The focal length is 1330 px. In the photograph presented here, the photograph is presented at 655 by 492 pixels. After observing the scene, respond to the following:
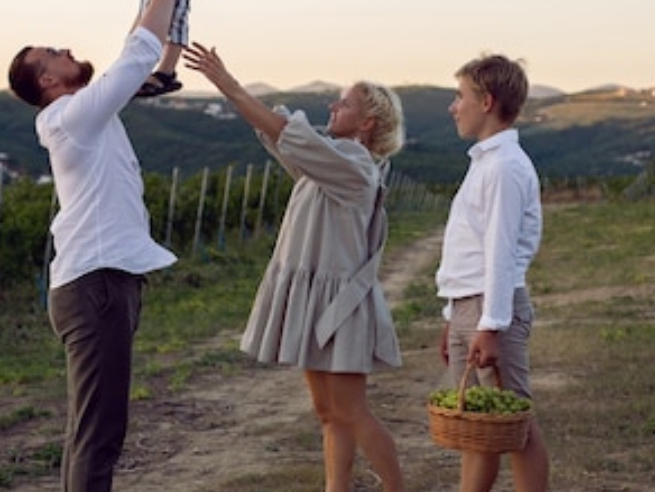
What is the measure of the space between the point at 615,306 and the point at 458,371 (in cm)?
785

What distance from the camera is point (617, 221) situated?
29.1 metres

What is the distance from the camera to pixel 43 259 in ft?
49.1

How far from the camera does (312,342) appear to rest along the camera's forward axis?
14.2 feet

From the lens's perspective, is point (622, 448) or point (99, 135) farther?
point (622, 448)

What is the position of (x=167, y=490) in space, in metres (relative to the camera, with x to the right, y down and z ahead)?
(-0.67, 1.03, 5.58)

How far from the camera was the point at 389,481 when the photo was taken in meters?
4.40

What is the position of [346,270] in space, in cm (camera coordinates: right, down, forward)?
(6, 8, 436)

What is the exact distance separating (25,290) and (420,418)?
28.2 ft

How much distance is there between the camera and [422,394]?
7.76 metres

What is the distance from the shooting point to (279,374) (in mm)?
8941

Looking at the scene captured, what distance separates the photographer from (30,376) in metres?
9.03

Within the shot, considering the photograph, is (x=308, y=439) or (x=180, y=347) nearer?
(x=308, y=439)

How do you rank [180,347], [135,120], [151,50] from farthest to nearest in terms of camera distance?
[135,120] > [180,347] > [151,50]

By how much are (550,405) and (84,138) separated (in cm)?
385

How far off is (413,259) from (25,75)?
17.1 m

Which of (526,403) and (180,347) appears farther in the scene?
(180,347)

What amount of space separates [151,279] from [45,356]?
6.01 meters

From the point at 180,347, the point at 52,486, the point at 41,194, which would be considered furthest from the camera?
the point at 41,194

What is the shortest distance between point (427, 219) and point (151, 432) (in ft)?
101

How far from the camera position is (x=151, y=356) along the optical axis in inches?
394

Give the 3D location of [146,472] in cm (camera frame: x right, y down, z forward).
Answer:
(-81, 102, 598)

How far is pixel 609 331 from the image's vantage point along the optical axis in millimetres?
9847
